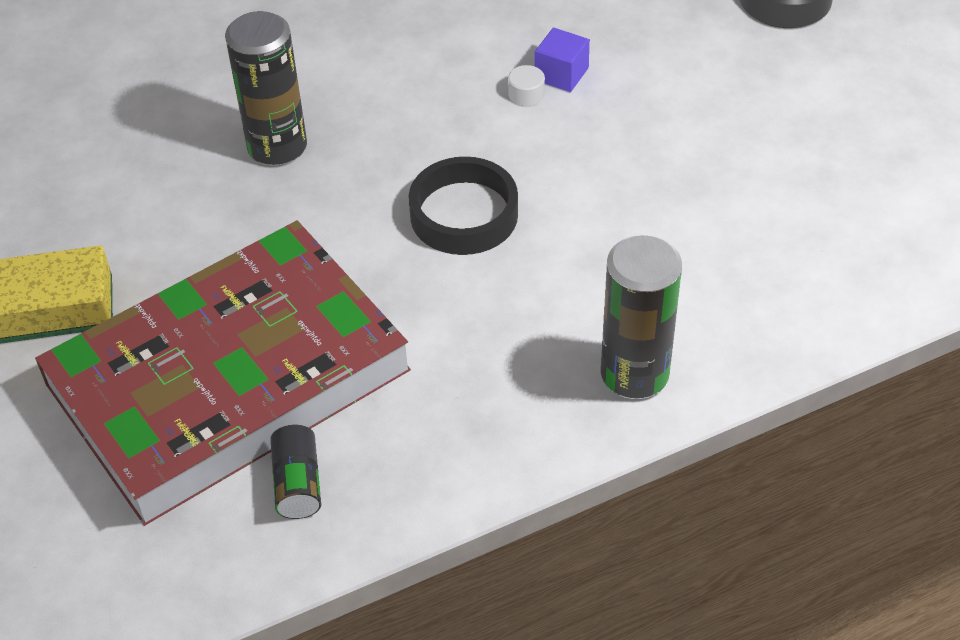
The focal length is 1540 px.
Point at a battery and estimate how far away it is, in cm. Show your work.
Position in the image: (295, 472)
Edges: (292, 425), (299, 518)
Span in pixels = sqrt((299 - 292)**2 + (518 - 425)**2) = 93 px
Actual span ~ 6.9 cm
Distance from the camera = focal length * actual span / span in pixels = 1540 * 6.9 / 93 = 114.3 cm
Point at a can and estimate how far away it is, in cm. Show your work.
Position in the image: (267, 87)
Edges: (253, 12), (281, 164)
Span in pixels = sqrt((281 - 253)**2 + (164 - 12)**2) = 155 px
Actual span ~ 13.7 cm
Distance from the camera = focal length * actual span / span in pixels = 1540 * 13.7 / 155 = 136.1 cm
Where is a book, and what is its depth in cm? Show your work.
Position in the image: (222, 368)
Edges: (87, 443), (356, 285)
Span in pixels = sqrt((356 - 87)**2 + (443 - 285)**2) = 312 px
Actual span ~ 23.6 cm
Distance from the camera = focal length * actual span / span in pixels = 1540 * 23.6 / 312 = 116.5 cm
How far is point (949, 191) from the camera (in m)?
1.30
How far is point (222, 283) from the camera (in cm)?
121.0
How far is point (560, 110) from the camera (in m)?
1.38
